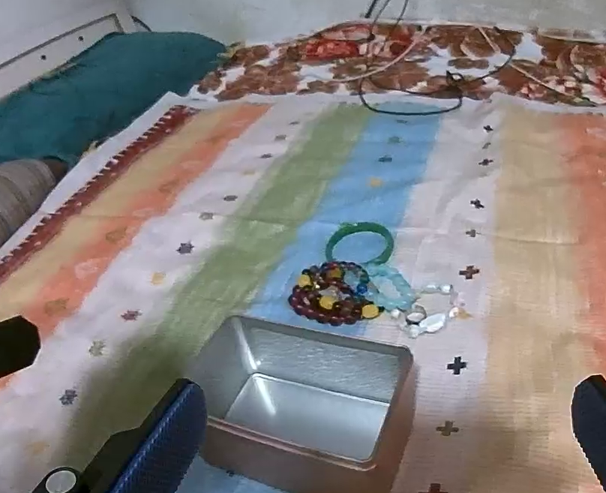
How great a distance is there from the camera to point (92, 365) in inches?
16.07

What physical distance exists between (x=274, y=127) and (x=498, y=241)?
0.484 m

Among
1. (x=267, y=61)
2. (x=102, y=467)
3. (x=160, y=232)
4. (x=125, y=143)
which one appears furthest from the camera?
(x=267, y=61)

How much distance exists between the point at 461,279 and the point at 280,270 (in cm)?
18.5

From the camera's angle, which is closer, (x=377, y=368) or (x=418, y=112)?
(x=377, y=368)

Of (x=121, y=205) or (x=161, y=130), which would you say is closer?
(x=121, y=205)

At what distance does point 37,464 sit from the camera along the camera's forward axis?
0.318m

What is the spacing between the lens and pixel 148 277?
51.3cm

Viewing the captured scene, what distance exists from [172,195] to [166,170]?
0.325 ft

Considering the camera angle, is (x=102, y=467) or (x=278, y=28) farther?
(x=278, y=28)

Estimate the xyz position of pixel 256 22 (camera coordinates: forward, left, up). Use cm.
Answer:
(116.5, 15.2, 60.9)

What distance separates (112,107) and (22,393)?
2.258ft

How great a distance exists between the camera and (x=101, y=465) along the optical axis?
78mm

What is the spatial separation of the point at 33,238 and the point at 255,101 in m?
0.517

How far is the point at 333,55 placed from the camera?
1036mm

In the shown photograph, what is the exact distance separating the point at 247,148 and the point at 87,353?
0.441 meters

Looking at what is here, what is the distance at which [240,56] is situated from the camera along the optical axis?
44.57 inches

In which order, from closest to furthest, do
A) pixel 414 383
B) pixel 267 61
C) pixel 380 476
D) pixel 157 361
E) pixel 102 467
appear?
pixel 102 467
pixel 380 476
pixel 414 383
pixel 157 361
pixel 267 61

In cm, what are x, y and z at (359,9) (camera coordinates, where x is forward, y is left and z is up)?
(104.1, -11.8, 59.2)

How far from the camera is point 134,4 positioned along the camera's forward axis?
1261mm

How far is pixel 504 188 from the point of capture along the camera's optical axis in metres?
0.523

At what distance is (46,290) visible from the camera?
53.2cm

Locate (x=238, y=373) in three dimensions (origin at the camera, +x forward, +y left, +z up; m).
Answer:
(0.352, 0.053, -0.098)
